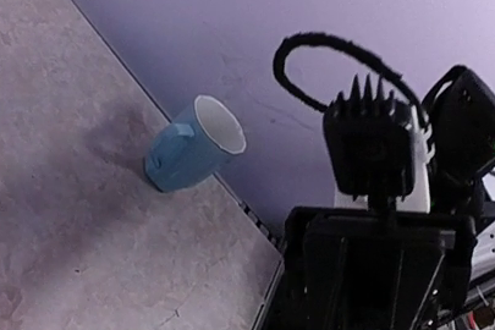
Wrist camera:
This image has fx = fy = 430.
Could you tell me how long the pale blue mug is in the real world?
roughly 12.8 cm
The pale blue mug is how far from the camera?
roughly 46.1 cm
